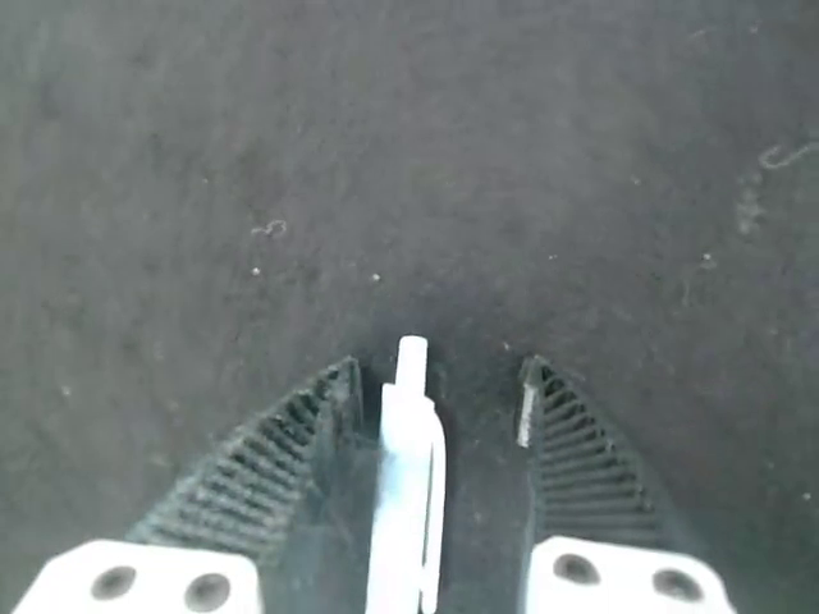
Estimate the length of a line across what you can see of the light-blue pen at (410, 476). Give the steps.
Physical size ≈ 1.4 cm
Edge pixels: (380, 474), (445, 479)
Apparent size = sqrt((445 - 380)^2 + (479 - 474)^2) = 65 px
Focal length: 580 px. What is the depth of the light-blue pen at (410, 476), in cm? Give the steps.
Distance from the camera = focal length * physical size / apparent size = 580 * 1.4 / 65 = 12.5 cm
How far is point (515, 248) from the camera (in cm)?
11.8
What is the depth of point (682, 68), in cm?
11.4
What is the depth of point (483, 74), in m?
0.116
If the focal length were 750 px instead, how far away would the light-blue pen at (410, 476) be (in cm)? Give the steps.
Distance from the camera = focal length * physical size / apparent size = 750 * 1.4 / 65 = 16.2 cm
